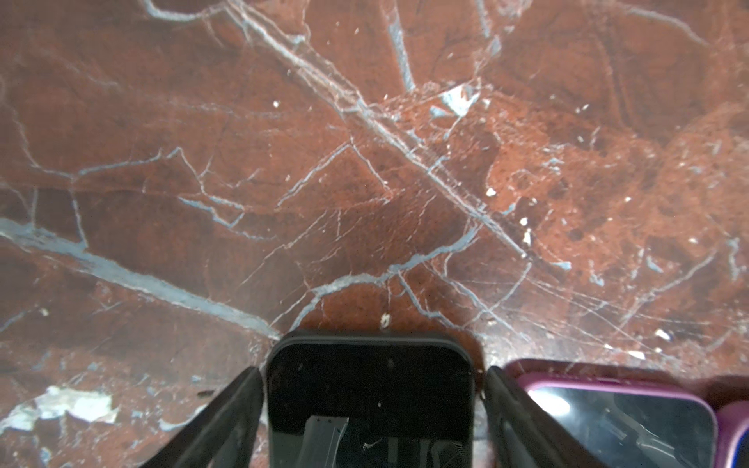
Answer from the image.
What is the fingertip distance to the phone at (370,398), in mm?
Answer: 5 mm
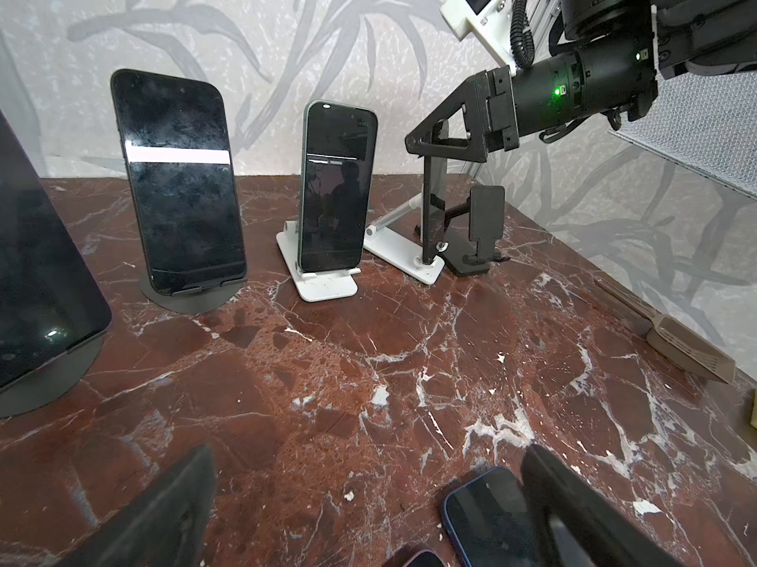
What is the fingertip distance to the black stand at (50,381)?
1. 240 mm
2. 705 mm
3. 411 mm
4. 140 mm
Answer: 1. 240 mm
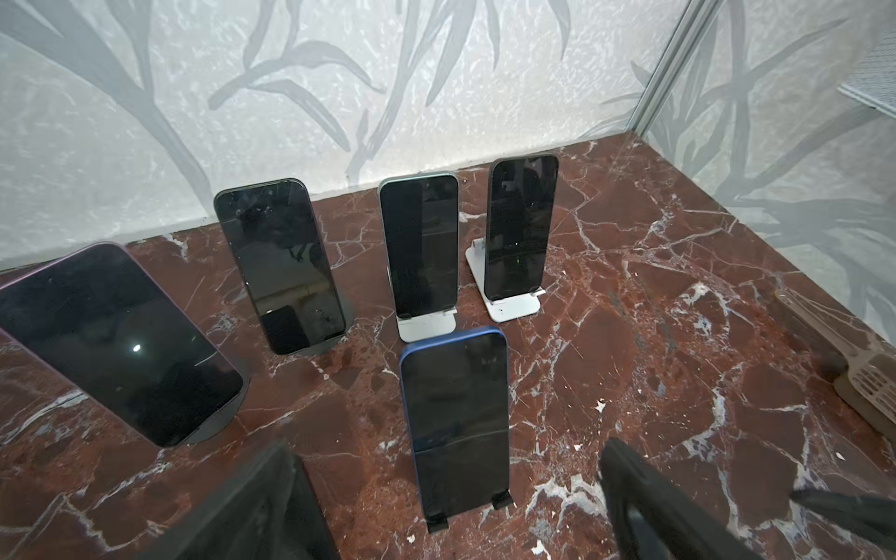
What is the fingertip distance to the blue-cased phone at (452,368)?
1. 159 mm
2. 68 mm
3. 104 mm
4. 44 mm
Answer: 3. 104 mm
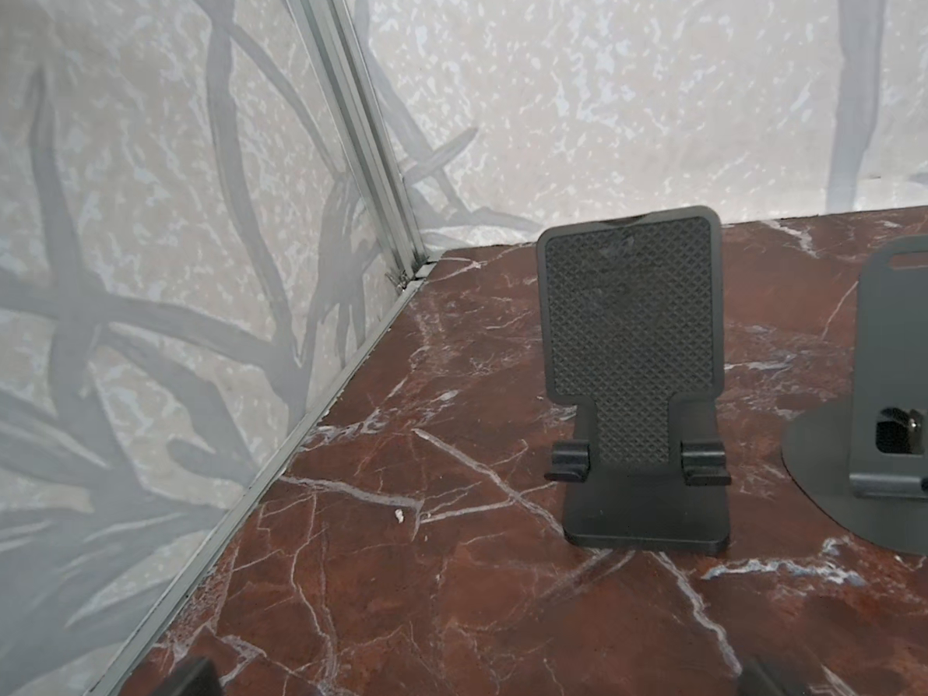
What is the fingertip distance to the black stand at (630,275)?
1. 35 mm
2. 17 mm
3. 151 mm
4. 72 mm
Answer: 3. 151 mm
